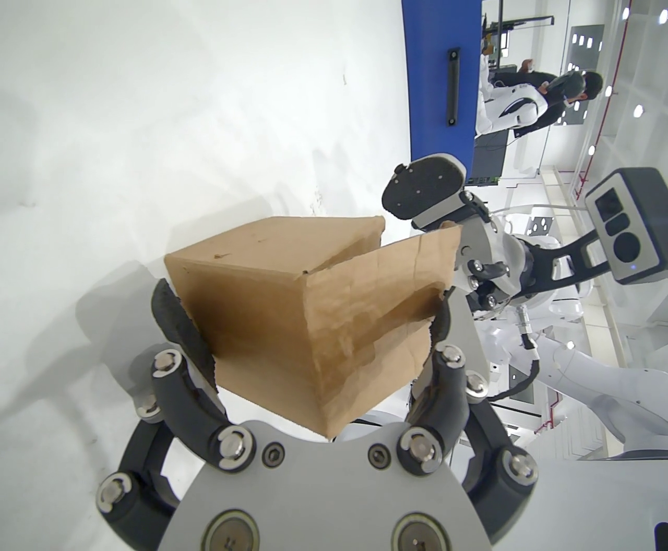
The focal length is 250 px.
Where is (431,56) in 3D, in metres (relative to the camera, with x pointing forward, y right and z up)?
(0.465, 0.211, 0.447)

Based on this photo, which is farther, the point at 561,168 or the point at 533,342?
the point at 561,168

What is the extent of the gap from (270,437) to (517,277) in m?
0.223

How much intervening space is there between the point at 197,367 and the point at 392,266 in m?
0.082

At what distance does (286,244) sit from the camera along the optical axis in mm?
106

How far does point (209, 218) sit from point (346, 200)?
183mm

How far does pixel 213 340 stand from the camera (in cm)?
11.4

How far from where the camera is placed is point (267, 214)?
171 millimetres

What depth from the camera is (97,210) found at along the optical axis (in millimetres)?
89

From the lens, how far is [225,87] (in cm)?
13.0

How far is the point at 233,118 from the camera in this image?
137 millimetres

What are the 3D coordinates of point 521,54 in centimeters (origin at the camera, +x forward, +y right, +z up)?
(395.8, 347.1, 403.3)

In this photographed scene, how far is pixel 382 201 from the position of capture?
19.6 centimetres

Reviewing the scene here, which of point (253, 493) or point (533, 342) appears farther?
point (533, 342)

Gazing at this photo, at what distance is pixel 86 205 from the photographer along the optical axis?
8.6 cm

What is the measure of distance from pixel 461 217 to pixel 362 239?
0.127 m

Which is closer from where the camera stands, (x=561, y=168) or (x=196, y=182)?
(x=196, y=182)

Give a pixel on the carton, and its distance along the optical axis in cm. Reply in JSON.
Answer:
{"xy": [271, 293], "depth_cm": 8.1}
